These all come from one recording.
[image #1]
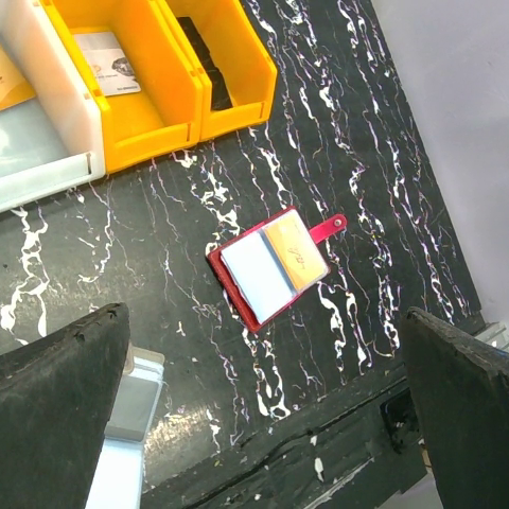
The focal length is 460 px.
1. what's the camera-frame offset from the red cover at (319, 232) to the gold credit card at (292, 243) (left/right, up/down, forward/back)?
left 1.6 inches, then down 0.6 inches, then back 2.1 inches
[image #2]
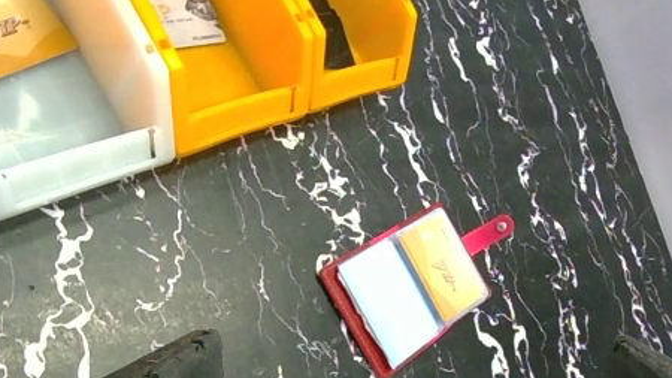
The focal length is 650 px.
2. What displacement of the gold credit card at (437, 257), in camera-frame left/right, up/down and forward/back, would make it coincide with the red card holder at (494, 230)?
right 2.3 inches, then up 1.1 inches, then forward 3.0 inches
